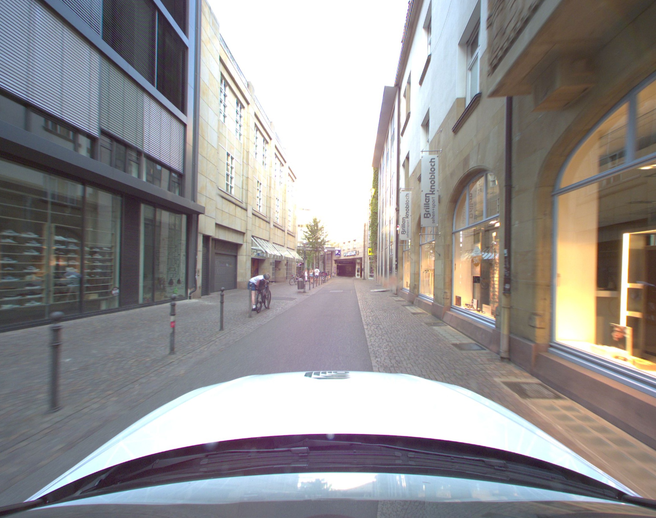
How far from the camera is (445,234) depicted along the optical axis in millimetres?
7910

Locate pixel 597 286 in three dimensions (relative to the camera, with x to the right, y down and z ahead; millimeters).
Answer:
(4348, 447, 4496)

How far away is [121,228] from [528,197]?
10649 mm

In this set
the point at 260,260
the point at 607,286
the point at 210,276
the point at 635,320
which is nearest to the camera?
the point at 635,320

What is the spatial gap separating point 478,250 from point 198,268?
11.8 m

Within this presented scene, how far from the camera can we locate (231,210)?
16683 mm

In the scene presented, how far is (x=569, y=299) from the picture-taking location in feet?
12.9

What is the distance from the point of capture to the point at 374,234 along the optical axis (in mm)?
29984

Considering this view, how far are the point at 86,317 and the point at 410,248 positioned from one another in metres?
11.9

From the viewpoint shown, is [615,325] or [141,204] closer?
[615,325]

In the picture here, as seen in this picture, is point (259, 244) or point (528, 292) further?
point (259, 244)

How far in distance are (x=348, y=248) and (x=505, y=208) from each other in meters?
41.6

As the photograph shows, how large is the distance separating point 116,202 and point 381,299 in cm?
1102

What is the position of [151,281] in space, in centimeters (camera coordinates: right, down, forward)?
(-808, 103, 1233)

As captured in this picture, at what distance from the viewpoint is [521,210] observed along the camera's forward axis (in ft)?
14.1

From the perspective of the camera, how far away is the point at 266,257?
24140 mm

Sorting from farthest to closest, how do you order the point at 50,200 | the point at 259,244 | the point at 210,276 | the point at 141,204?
the point at 259,244
the point at 50,200
the point at 210,276
the point at 141,204

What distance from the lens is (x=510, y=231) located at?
4536 mm

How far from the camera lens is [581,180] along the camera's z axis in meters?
3.39

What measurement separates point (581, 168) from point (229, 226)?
15.7 metres

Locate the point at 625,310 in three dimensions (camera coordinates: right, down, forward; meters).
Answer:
(3.82, 0.66, 3.58)

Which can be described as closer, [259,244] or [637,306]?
[637,306]

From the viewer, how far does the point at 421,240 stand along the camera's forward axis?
11.7 metres
